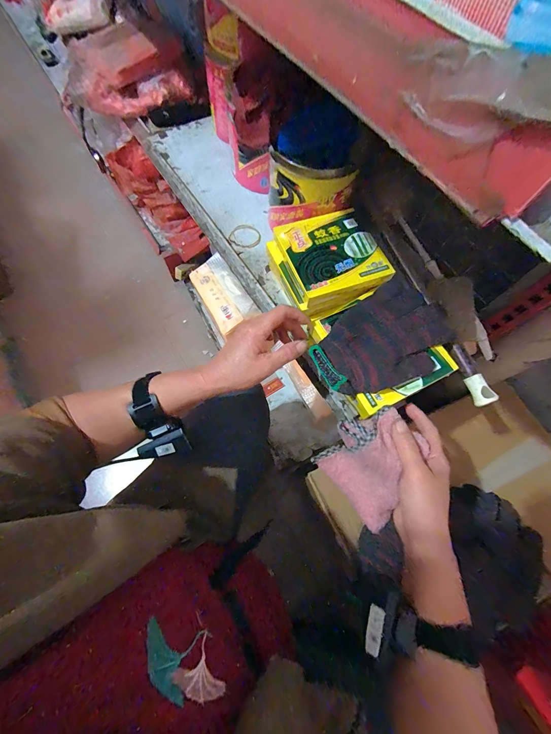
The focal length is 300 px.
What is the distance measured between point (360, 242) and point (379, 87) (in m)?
0.325

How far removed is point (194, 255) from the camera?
95.6 centimetres

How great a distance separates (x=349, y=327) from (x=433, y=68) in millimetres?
275

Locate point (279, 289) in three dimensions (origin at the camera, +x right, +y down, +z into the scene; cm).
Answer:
(0.6, -13.1, 50.4)

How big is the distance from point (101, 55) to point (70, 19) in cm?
28.0

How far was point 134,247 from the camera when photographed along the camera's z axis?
1016mm

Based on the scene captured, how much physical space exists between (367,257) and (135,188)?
2.640ft

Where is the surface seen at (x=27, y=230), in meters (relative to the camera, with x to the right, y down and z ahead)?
(-0.805, -0.443, 0.970)

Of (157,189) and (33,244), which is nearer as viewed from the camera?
(157,189)

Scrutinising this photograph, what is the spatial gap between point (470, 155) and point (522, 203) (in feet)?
0.097

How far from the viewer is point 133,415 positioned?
351 millimetres

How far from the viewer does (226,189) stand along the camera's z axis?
0.582 m

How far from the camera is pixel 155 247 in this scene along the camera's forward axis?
3.283ft

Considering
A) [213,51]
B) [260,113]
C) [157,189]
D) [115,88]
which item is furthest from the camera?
[157,189]

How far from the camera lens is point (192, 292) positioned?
987 millimetres

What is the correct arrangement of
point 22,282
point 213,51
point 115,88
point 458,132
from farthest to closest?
point 22,282, point 115,88, point 213,51, point 458,132

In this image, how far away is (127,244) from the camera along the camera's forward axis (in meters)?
1.017

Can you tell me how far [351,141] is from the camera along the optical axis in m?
0.397

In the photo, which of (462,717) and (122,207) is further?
(122,207)

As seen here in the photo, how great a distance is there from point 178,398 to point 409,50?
334 mm

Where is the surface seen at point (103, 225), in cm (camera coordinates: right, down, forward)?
(-57.9, -47.6, 100.9)

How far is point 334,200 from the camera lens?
467 mm

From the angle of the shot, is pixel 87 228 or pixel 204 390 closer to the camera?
pixel 204 390
